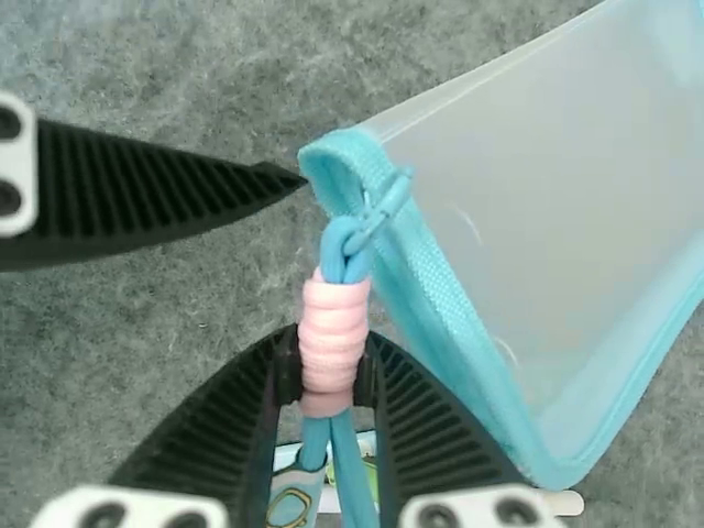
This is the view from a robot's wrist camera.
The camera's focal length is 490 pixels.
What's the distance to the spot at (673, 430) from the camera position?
0.248 metres
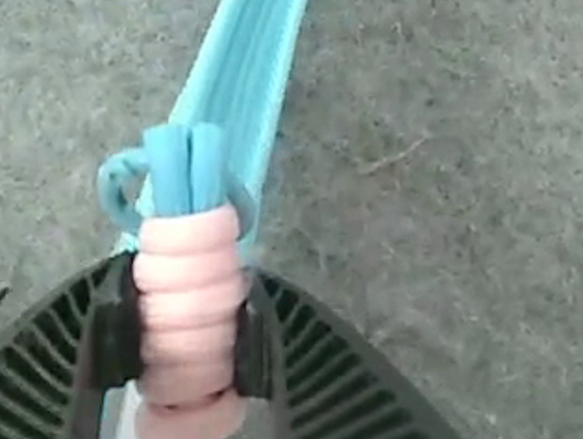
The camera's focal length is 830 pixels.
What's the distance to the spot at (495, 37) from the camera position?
0.425 metres
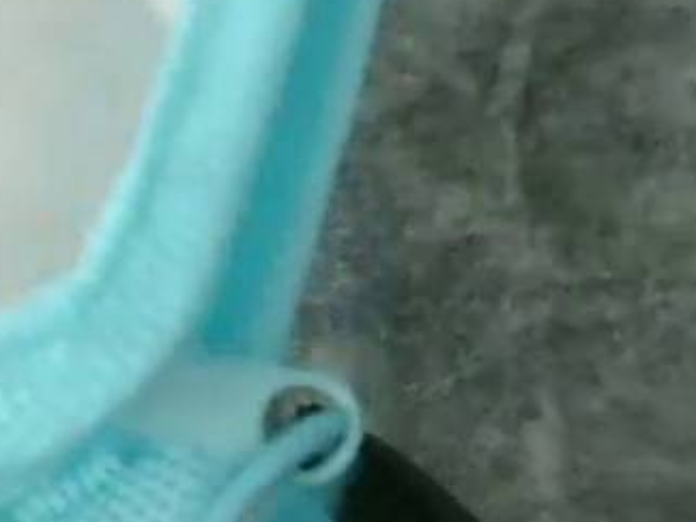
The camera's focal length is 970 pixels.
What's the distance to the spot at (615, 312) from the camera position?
0.135 metres
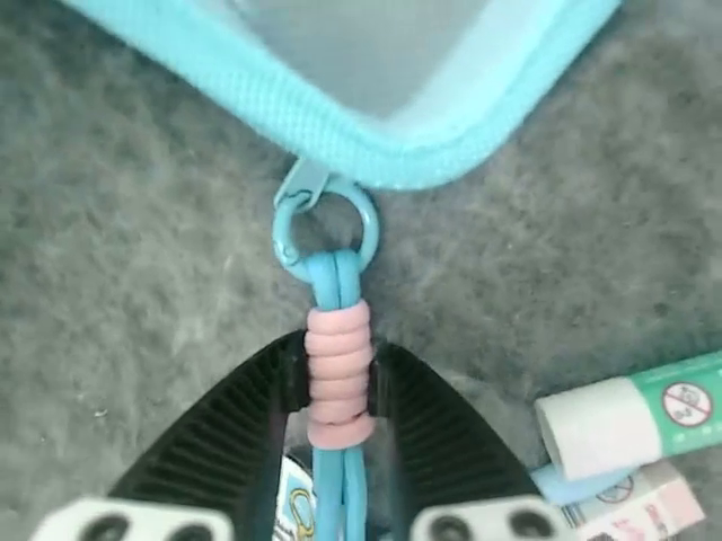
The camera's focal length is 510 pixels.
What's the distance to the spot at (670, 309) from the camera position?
0.124 metres
